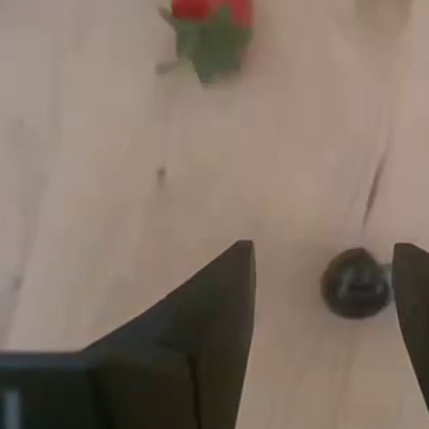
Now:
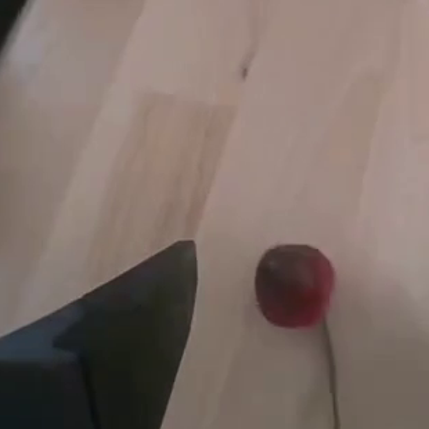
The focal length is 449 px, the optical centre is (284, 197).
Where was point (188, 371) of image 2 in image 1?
out of view
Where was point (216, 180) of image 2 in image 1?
out of view
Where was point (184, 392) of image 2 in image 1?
out of view
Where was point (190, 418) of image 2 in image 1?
out of view
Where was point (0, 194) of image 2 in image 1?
out of view
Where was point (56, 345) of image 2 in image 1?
on the gripper
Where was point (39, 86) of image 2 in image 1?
out of view
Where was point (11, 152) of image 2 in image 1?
out of view
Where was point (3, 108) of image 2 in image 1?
out of view
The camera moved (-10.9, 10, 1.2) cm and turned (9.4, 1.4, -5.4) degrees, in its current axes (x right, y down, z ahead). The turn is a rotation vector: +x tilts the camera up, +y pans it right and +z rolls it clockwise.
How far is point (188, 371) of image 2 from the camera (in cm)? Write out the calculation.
Same point in image 1: out of view, so can't triangulate
Depth ≈ 12.3 cm
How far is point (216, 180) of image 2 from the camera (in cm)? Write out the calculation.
Same point in image 1: out of view, so can't triangulate
Depth ≈ 14.0 cm
